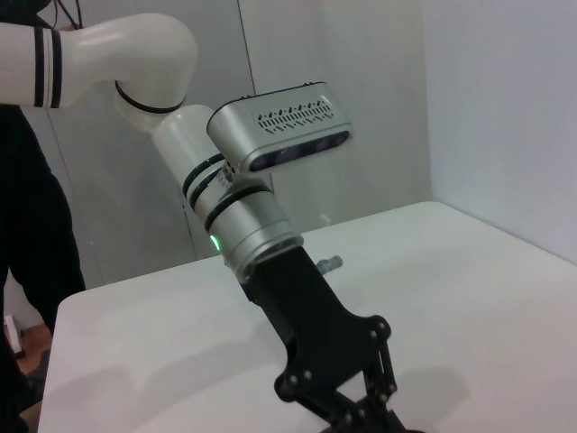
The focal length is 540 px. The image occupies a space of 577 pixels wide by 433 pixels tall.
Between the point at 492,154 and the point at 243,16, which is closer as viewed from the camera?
the point at 492,154

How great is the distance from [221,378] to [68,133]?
1669 mm

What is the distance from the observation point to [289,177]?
1999 millimetres

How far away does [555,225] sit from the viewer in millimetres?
648

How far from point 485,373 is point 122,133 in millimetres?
1765

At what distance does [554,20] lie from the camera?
0.576 meters

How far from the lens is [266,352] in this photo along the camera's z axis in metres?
0.556

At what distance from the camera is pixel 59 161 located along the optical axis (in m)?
1.972

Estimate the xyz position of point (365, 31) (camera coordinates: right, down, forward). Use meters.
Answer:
(0.162, -0.426, 1.248)

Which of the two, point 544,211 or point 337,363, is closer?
point 337,363

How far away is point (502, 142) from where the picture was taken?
27.50 inches

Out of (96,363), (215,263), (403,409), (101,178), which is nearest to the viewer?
(403,409)

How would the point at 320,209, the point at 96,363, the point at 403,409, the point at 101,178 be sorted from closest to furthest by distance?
the point at 403,409, the point at 96,363, the point at 320,209, the point at 101,178

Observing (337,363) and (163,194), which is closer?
(337,363)

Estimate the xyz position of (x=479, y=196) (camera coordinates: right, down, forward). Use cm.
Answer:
(26.1, -3.2, 77.6)

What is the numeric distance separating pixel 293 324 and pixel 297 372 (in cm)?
3.2

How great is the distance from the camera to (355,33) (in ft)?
4.249

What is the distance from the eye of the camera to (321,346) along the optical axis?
357 mm

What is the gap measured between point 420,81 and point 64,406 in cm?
87.0

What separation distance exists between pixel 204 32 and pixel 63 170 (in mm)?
712

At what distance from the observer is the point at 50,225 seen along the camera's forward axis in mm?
1481

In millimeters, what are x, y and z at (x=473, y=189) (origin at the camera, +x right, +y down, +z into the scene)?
(256, -41, 784)

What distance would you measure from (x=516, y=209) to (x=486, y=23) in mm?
235
